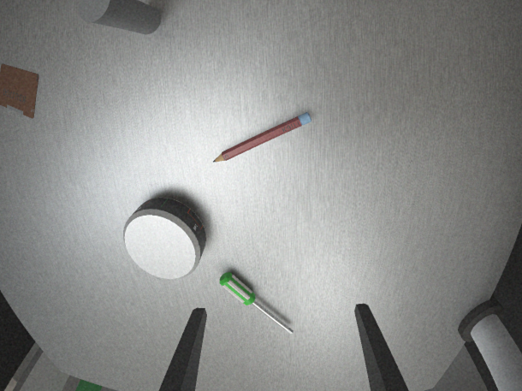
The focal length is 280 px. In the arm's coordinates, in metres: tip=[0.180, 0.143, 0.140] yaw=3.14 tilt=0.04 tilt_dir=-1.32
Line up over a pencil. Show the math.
Pencil: pixel (264, 137)
Going straight down, the gripper lands at: (279, 182)
Gap right in the image: about -0.011 m
Gap up in the image: about 0.046 m
Image right, in the arm's axes = (cos(yaw), sin(yaw)) = (cos(3.14), sin(3.14)) = (-1.000, 0.002)
Image up, in the arm's axes = (-sin(yaw), cos(yaw)) = (-0.002, -1.000)
Move = gap right * image right + gap up * image up = -0.011 * (-1.000, 0.002) + 0.046 * (-0.002, -1.000) = (0.011, -0.046) m
Target = tip + move = (0.180, 0.143) + (0.011, -0.046) = (0.191, 0.097) m
Distance to move = sqrt(0.011^2 + (-0.046)^2) = 0.047 m
Lined up already (within 0.02 m)? 0.047 >= 0.02, so no
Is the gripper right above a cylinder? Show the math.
Cylinder: pixel (117, 10)
Going straight down, the gripper lands at: (279, 182)
Gap right in the image: about -0.102 m
Gap up in the image: about 0.155 m
Image right, in the arm's axes = (cos(yaw), sin(yaw)) = (cos(3.14), sin(3.14)) = (-1.000, 0.002)
Image up, in the arm's axes = (-sin(yaw), cos(yaw)) = (-0.002, -1.000)
Move = gap right * image right + gap up * image up = -0.102 * (-1.000, 0.002) + 0.155 * (-0.002, -1.000) = (0.102, -0.155) m
Target = tip + move = (0.180, 0.143) + (0.102, -0.155) = (0.282, -0.012) m
Distance to move = sqrt(0.102^2 + (-0.155)^2) = 0.186 m
Lined up (within 0.02 m)? 0.186 >= 0.02, so no
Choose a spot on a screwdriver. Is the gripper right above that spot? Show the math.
Screwdriver: pixel (247, 296)
Going straight down, the gripper lands at: (279, 182)
Gap right in the image: about -0.038 m
Gap up in the image: about -0.131 m
Image right, in the arm's axes = (cos(yaw), sin(yaw)) = (cos(3.14), sin(3.14)) = (-1.000, 0.002)
Image up, in the arm's axes = (-sin(yaw), cos(yaw)) = (-0.002, -1.000)
Move = gap right * image right + gap up * image up = -0.038 * (-1.000, 0.002) + (-0.131) * (-0.002, -1.000) = (0.038, 0.131) m
Target = tip + move = (0.180, 0.143) + (0.038, 0.131) = (0.218, 0.274) m
Distance to move = sqrt(0.038^2 + 0.131^2) = 0.136 m
Lined up (within 0.02 m)? 0.136 >= 0.02, so no
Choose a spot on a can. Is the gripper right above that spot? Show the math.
Can: pixel (165, 238)
Going straight down, the gripper lands at: (279, 182)
Gap right in the image: about -0.109 m
Gap up in the image: about -0.040 m
Image right, in the arm's axes = (cos(yaw), sin(yaw)) = (cos(3.14), sin(3.14)) = (-1.000, 0.002)
Image up, in the arm's axes = (-sin(yaw), cos(yaw)) = (-0.002, -1.000)
Move = gap right * image right + gap up * image up = -0.109 * (-1.000, 0.002) + (-0.040) * (-0.002, -1.000) = (0.109, 0.040) m
Target = tip + move = (0.180, 0.143) + (0.109, 0.040) = (0.289, 0.183) m
Distance to move = sqrt(0.109^2 + 0.040^2) = 0.116 m
Lined up (within 0.02 m)? 0.116 >= 0.02, so no
